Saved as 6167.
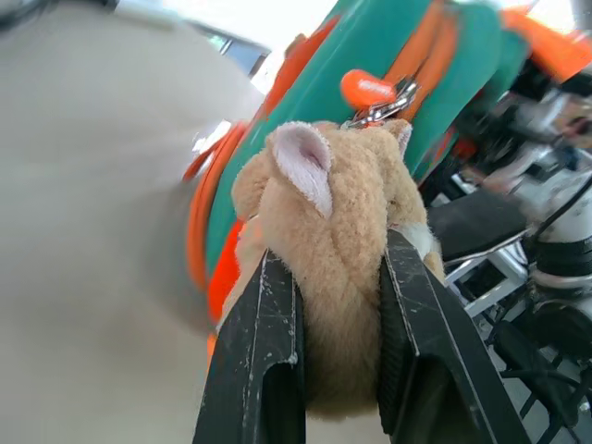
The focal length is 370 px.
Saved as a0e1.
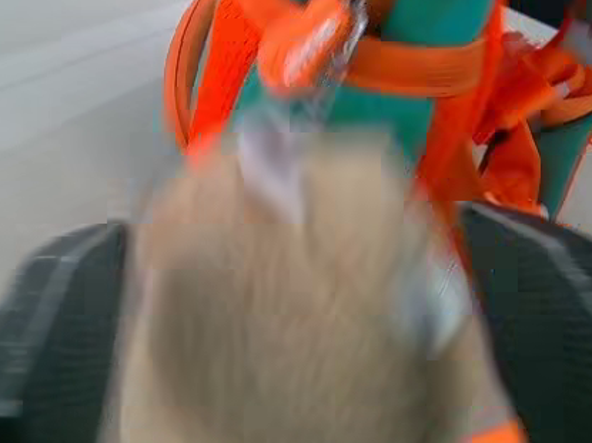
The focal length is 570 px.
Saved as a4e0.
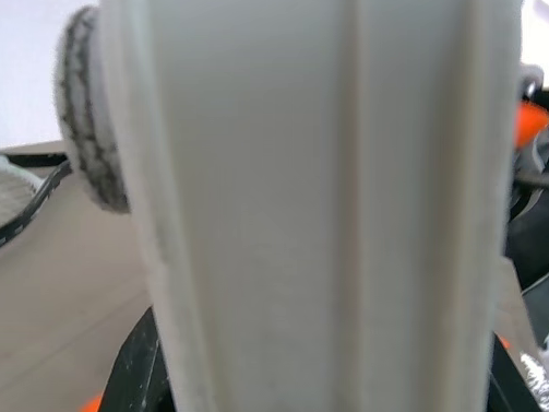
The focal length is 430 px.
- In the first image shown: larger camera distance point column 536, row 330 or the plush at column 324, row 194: Point column 536, row 330
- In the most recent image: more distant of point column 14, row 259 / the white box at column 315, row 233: Point column 14, row 259
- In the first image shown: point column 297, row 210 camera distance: 7.5 centimetres
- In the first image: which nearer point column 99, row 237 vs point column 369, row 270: Point column 369, row 270
